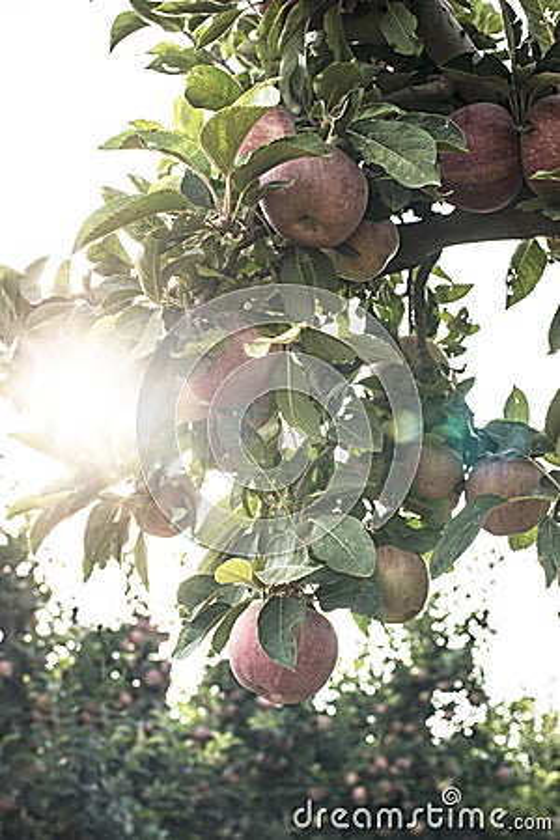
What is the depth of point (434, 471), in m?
1.768
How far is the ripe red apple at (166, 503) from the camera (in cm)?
174.9
